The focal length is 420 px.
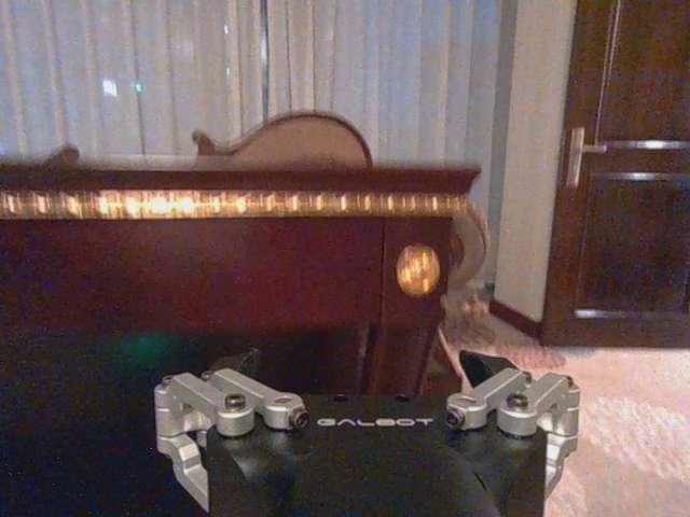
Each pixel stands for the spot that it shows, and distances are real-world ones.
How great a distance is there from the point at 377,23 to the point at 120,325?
259.6 cm

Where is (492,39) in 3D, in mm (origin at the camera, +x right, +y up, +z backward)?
(942, 1380, -2597)

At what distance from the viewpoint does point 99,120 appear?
238.1 centimetres

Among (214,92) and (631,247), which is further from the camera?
(214,92)

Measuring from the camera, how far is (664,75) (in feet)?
5.442

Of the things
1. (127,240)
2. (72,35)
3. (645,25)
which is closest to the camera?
(127,240)

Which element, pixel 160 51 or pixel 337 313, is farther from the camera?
pixel 160 51

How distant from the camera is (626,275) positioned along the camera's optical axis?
183.0 centimetres

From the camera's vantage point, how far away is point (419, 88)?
102.49 inches

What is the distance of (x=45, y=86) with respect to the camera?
90.73 inches

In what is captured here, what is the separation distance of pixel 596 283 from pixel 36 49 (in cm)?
307.9

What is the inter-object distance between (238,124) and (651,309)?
7.616 feet

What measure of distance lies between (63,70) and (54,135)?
35.7cm

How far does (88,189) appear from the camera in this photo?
40.6 cm

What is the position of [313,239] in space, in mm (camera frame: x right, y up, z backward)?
(-29, 23, -455)

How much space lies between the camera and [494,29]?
2.578 metres

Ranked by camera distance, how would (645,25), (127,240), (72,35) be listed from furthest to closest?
(72,35), (645,25), (127,240)

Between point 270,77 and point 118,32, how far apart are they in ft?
2.782

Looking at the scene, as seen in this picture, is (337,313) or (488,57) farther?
(488,57)

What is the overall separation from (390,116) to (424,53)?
428 millimetres

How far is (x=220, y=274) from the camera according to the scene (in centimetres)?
44.7

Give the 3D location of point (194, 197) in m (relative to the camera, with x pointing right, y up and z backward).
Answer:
(-0.147, 0.064, -0.423)

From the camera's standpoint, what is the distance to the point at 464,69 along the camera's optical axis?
2609 millimetres
